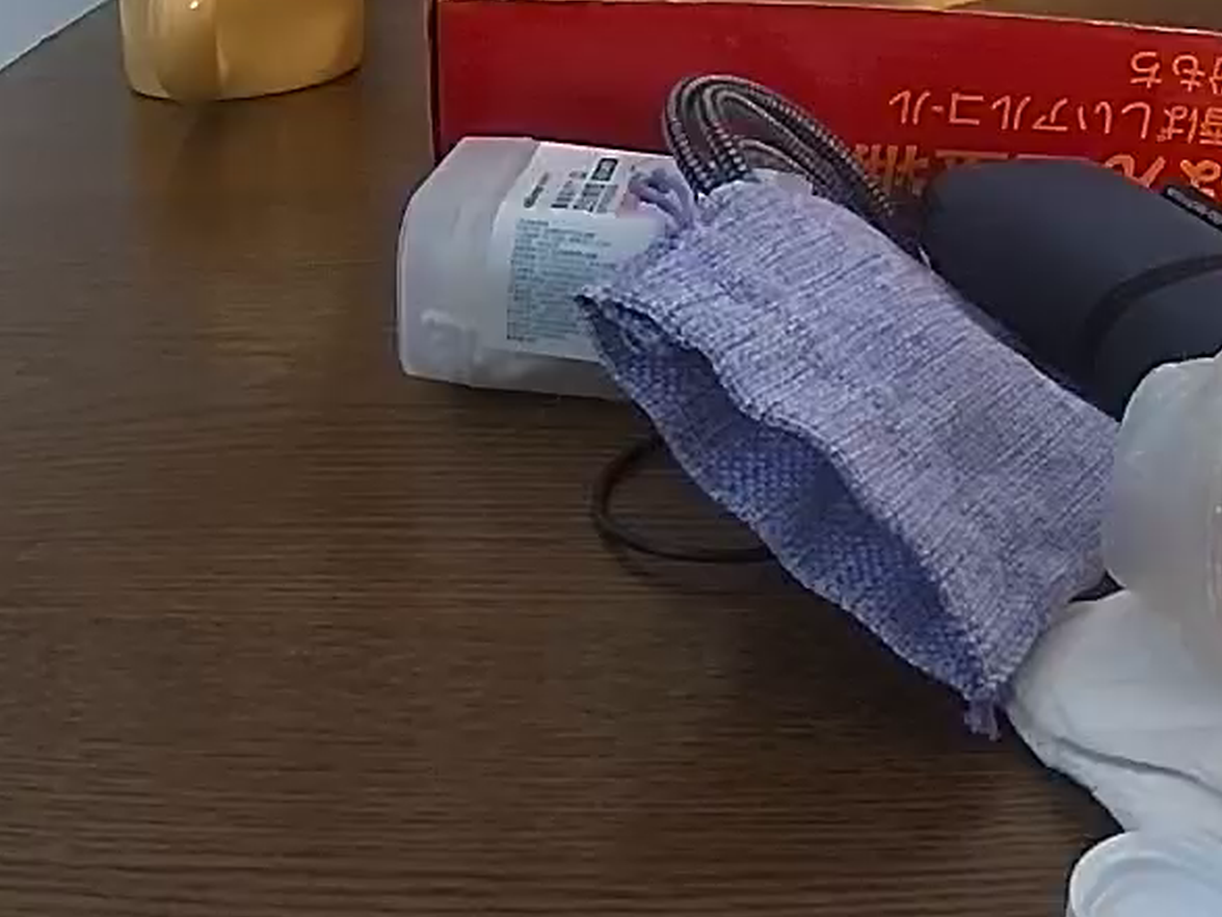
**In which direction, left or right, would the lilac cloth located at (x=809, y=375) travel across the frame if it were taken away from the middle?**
Right

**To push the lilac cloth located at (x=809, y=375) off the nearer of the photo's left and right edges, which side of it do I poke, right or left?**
Left

